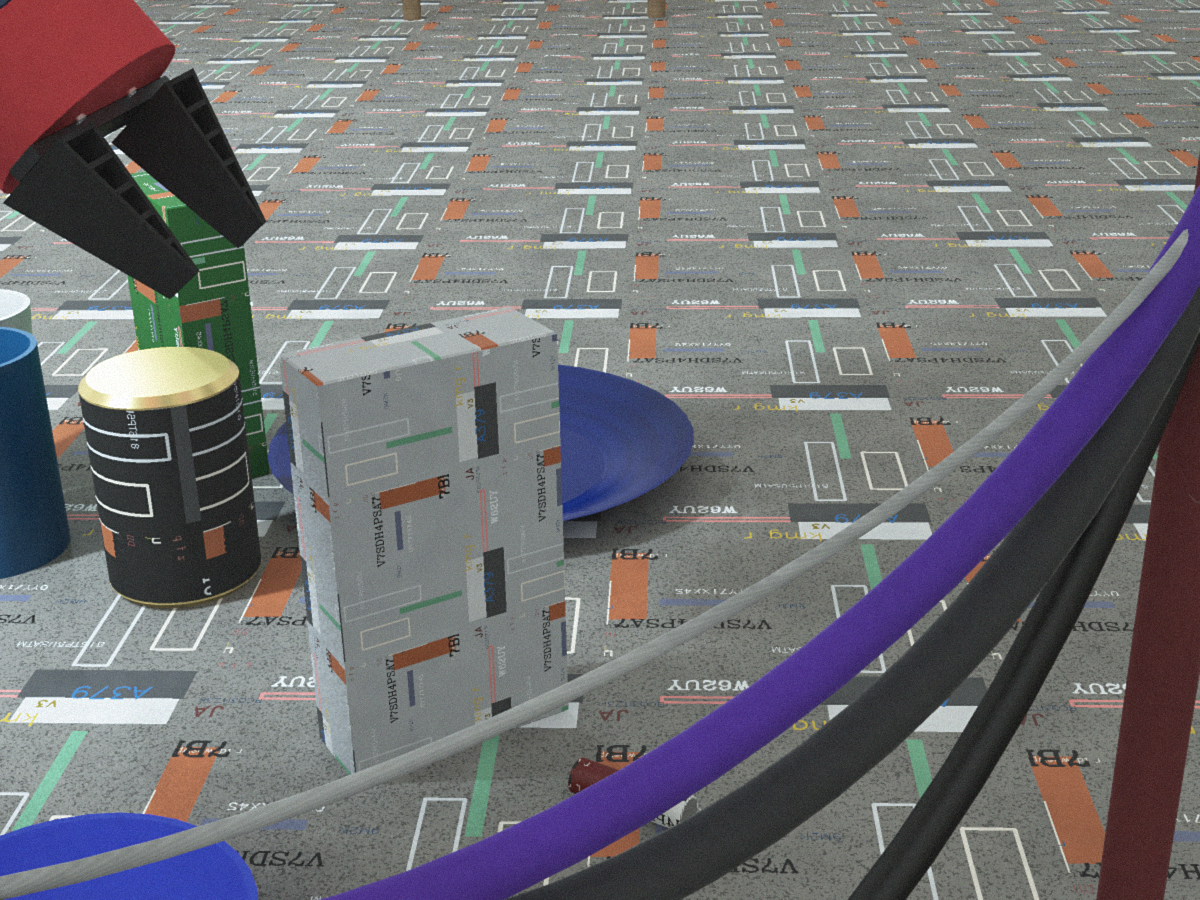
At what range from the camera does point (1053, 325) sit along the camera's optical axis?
110.6 cm

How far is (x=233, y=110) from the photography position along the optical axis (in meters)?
1.83

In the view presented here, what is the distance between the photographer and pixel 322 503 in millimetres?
581

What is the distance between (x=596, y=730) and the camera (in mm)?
658

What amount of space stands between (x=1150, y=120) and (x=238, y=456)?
1273 mm

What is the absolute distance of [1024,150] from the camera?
1.58 metres

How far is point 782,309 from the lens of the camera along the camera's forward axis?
1.15 metres

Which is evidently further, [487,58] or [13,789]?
[487,58]

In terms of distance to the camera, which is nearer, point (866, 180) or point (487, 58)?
point (866, 180)

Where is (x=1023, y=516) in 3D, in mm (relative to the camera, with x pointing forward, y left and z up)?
(313, -84, -13)

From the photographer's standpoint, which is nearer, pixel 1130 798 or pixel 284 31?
pixel 1130 798

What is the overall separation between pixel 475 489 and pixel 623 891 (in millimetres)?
342

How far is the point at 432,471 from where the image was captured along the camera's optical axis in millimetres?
594

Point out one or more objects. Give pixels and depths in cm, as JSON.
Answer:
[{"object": "can", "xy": [171, 475], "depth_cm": 72.7}]

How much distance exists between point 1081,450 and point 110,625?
0.54m

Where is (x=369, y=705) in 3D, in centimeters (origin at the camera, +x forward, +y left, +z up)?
(61.6, 9.0, -10.0)

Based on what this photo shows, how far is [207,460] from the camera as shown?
2.407 feet

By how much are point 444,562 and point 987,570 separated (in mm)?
322
